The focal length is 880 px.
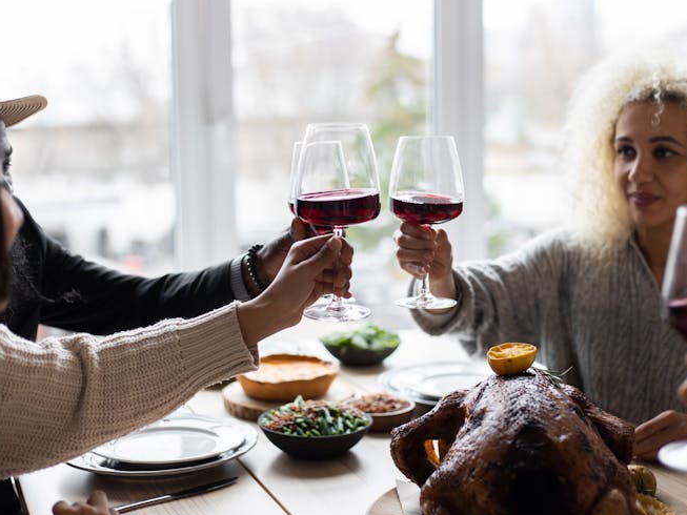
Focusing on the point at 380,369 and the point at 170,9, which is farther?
the point at 170,9

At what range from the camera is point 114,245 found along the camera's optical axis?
127 inches

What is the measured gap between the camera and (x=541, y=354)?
245 centimetres

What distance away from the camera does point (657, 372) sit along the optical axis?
2.22 metres

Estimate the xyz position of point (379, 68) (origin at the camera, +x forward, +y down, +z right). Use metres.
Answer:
(3.47, -0.74, 0.14)

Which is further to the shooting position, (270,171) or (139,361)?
(270,171)

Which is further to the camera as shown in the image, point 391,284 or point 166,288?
point 391,284

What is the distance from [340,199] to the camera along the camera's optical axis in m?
1.46

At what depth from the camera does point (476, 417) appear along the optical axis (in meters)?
1.24

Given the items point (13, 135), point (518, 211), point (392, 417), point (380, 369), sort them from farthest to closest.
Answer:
point (518, 211) > point (13, 135) > point (380, 369) > point (392, 417)

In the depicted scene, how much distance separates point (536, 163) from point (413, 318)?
5.46 feet

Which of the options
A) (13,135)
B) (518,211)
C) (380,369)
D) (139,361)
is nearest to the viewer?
(139,361)

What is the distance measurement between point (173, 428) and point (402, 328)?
182 cm

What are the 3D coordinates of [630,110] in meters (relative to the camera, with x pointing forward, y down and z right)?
(2.24, -0.37, 0.73)

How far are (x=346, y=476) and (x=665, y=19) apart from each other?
8.83ft

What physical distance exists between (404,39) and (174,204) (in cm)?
112

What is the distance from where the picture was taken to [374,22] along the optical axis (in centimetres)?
344

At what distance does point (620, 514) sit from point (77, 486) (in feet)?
3.01

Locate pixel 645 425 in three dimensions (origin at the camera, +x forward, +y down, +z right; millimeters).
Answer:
(1640, 314, 565)

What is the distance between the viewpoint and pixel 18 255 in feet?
6.35

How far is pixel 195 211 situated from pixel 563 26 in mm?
1684

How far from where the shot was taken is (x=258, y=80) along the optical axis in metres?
3.27

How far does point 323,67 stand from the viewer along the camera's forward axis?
3.40 m
